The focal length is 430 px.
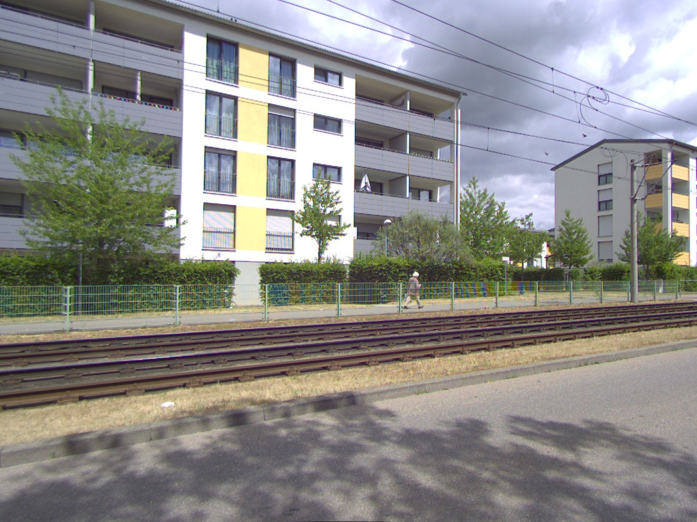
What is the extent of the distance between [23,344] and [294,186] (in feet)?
53.9

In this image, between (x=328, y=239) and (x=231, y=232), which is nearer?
(x=231, y=232)

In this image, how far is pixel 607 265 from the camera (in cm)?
3686

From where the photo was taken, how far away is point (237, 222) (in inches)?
868

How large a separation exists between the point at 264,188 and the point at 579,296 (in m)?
16.7

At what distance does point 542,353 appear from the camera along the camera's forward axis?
717cm

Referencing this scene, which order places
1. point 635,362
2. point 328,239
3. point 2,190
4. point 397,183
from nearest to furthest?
point 635,362 → point 2,190 → point 328,239 → point 397,183

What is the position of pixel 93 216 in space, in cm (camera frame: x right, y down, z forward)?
(-911, -153, 1526)

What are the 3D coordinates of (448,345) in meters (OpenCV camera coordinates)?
(2.04, 1.65, 8.70)

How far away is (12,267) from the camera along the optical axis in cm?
1389

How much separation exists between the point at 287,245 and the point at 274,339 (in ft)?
46.1

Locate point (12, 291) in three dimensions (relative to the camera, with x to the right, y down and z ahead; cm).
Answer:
(-1099, 97, 1395)

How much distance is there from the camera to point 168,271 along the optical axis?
53.7 ft

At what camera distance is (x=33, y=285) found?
14288 mm

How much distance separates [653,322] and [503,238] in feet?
69.0

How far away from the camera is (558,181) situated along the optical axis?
51.3 meters

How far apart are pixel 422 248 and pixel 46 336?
54.6 ft

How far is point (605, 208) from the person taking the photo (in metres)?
46.4

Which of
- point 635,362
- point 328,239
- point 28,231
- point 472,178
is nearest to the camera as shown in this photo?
point 635,362

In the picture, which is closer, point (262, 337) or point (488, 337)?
point (488, 337)

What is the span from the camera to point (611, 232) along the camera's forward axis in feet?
150

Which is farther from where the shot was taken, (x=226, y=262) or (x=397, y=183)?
(x=397, y=183)

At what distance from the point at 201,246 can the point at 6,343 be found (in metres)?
12.8
